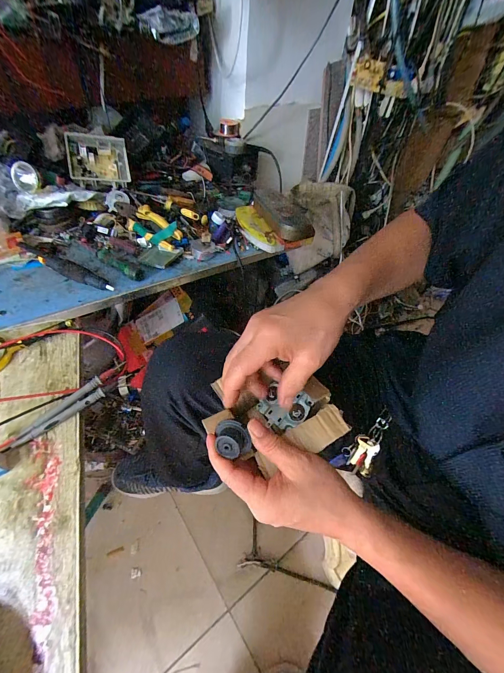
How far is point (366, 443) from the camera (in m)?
0.414
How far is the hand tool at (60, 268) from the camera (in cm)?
51.8
